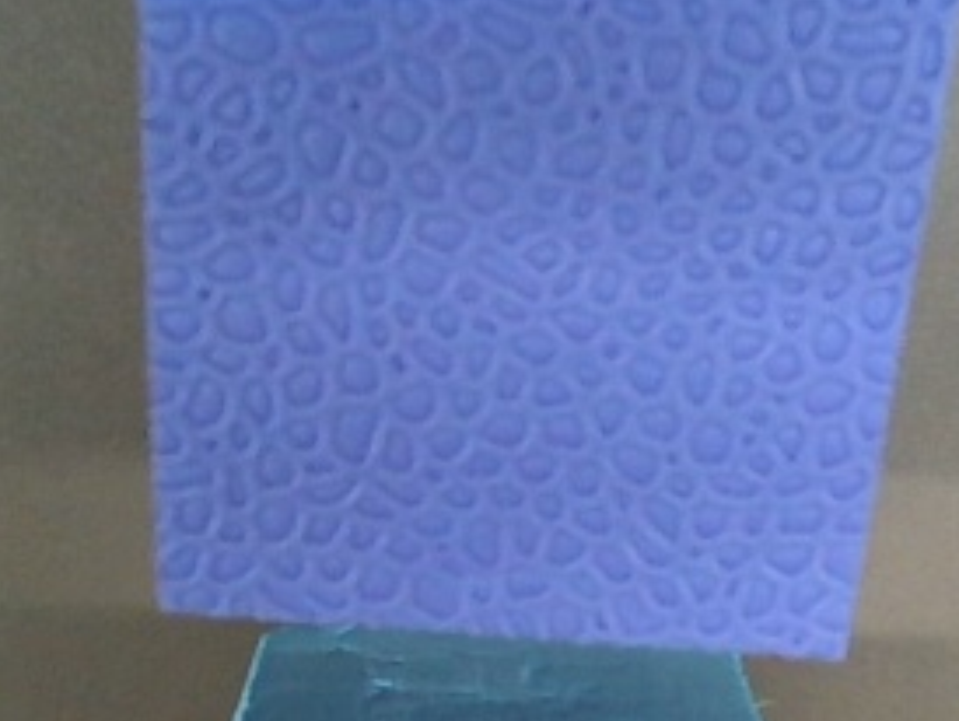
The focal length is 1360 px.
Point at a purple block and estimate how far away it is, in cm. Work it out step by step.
Pixel: (537, 197)
Opposite edges: (148, 242), (909, 297)
Apparent size = √((909 − 148)² + (297 − 242)²) = 763 px
Real size ≈ 6.0 cm
Distance = focal length × real size ÷ apparent size = 1360 × 6.0 ÷ 763 = 10.7 cm
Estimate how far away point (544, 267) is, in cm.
10.7
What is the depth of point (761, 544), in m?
0.115
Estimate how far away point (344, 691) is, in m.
0.159
